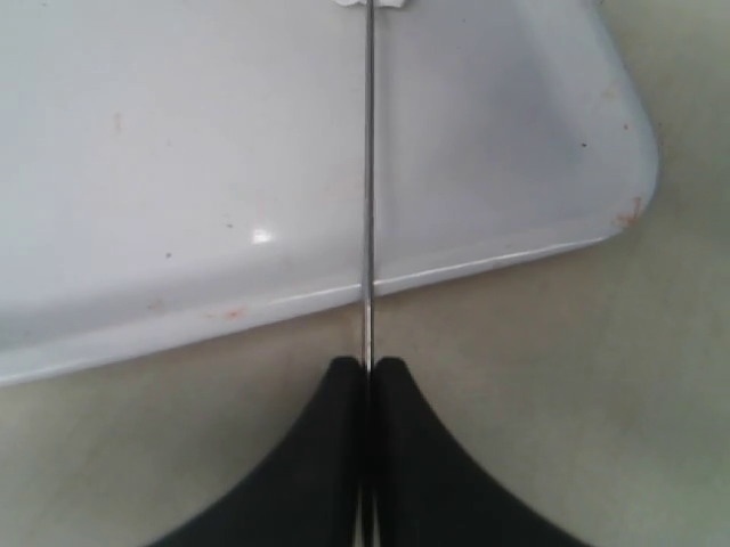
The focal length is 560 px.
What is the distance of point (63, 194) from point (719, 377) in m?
0.168

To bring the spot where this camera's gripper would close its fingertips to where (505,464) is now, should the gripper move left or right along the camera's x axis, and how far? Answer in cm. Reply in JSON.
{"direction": "right", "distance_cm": 3.1}

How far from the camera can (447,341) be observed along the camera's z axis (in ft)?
0.447

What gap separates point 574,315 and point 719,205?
0.200 feet

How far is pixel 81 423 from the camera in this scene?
0.116 meters

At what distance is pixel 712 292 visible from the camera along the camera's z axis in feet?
0.509

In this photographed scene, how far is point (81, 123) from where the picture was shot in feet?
0.444

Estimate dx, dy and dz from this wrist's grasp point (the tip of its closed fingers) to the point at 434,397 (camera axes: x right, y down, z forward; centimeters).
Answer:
(1.5, 0.3, 1.2)

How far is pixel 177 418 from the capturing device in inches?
4.72

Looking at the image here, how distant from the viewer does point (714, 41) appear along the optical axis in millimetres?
186

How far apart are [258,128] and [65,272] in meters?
0.056

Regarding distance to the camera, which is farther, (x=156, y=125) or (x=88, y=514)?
(x=156, y=125)

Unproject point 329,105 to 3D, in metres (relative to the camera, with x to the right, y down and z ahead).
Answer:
(-0.009, -0.038, 0.150)

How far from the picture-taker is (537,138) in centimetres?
15.9

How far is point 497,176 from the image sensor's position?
153 millimetres

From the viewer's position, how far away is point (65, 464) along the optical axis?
0.373 ft

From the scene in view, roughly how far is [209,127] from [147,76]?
20 millimetres

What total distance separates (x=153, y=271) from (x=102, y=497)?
0.047 meters

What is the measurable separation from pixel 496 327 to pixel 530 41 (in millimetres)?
89

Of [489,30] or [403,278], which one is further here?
[489,30]

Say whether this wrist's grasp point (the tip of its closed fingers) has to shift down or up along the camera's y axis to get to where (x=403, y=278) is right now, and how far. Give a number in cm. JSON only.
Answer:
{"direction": "up", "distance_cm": 2.5}

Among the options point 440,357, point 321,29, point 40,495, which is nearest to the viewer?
point 40,495

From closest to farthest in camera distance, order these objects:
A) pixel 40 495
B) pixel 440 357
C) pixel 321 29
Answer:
pixel 40 495 → pixel 440 357 → pixel 321 29

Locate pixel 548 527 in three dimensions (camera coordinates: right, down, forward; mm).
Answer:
(21, 31, 63)

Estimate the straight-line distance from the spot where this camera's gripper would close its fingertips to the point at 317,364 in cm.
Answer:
1.6

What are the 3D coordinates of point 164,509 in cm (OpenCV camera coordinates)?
(-4.0, 5.3, 11.4)
